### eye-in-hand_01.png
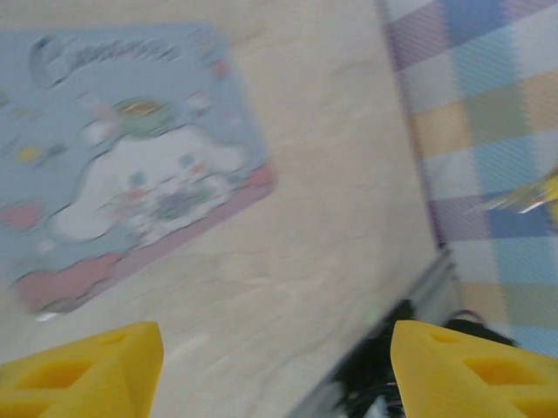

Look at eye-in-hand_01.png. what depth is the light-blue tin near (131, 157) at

0.189 meters

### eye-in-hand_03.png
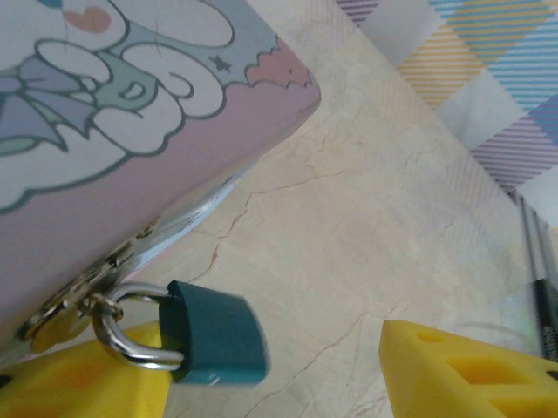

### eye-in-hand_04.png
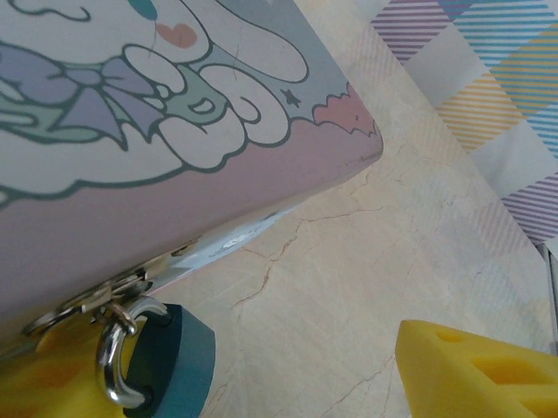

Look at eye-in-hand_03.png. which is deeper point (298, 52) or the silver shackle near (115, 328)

point (298, 52)

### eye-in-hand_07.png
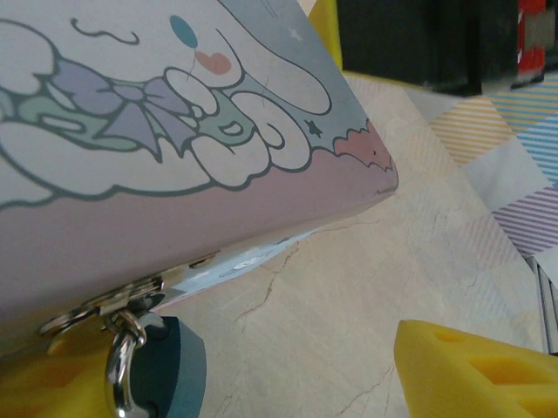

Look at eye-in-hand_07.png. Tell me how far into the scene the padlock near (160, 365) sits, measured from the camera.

0.077 meters

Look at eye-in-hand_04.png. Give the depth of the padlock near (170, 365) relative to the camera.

0.074 meters

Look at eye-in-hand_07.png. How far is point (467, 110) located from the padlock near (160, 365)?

0.581 meters

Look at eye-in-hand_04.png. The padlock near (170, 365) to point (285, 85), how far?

0.071 meters

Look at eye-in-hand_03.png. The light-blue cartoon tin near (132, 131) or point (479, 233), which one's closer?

the light-blue cartoon tin near (132, 131)

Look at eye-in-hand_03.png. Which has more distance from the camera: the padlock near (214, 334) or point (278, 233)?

point (278, 233)

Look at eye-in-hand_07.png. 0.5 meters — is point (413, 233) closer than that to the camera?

yep

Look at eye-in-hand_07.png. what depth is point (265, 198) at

0.068 meters

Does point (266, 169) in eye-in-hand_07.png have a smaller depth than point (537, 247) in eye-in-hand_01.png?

yep

